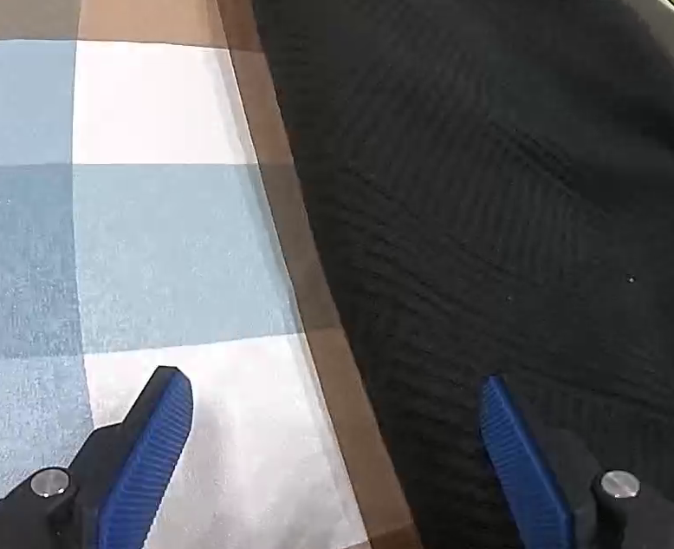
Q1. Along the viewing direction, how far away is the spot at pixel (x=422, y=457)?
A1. around 0.135 m

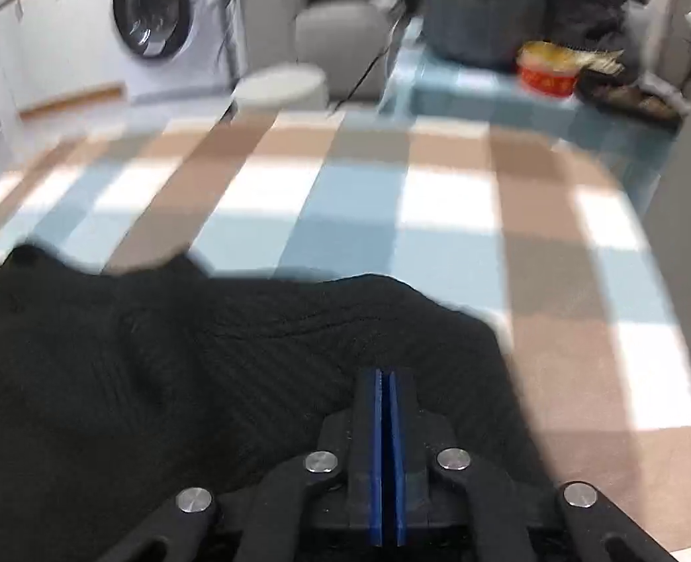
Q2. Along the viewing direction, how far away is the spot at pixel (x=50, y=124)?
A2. around 1.708 m

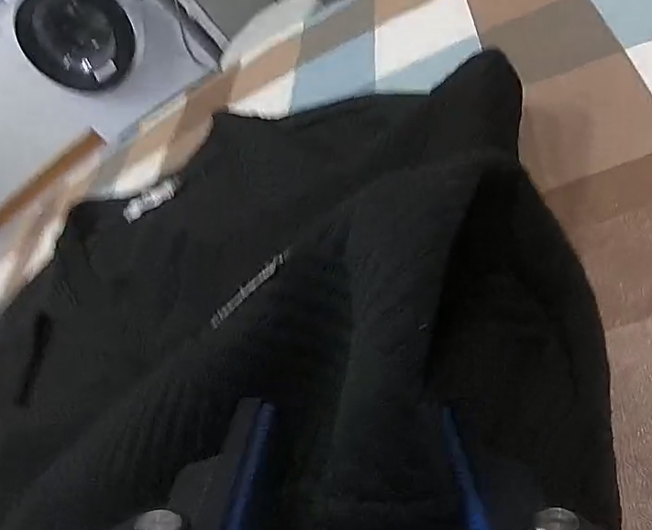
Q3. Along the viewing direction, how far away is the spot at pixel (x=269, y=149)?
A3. around 0.330 m

